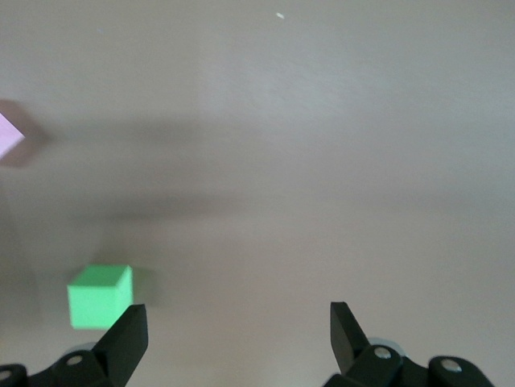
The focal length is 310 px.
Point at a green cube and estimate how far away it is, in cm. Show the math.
Position in the image: (100, 290)
Opposite edges: (68, 297), (132, 297)
Apparent size = 132 - 68 = 64 px
True size ≈ 8.4 cm
Distance = focal length · true size / apparent size = 310 · 8.4 / 64 = 40.7 cm
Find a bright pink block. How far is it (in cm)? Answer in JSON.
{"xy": [11, 137], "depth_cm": 37.6}
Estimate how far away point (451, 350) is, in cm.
55.2
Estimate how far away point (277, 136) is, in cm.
42.4
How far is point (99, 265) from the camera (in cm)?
44.8
